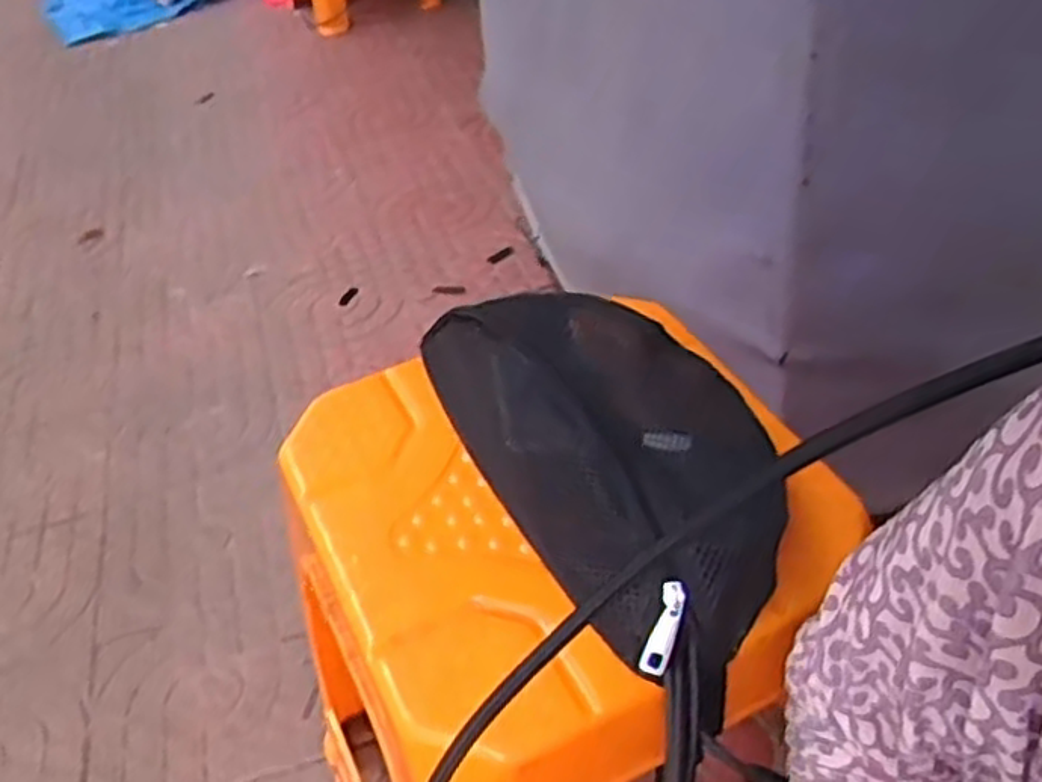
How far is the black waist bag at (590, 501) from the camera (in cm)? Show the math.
Endpoints: (432, 324), (719, 729)
Real size ≈ 27.9 cm
Size in pixels = √((719 - 432)² + (729 - 324)²) = 496 px
Focal length ≈ 940 px
Distance = focal length · real size / size in pixels = 940 · 27.9 / 496 = 52.9 cm
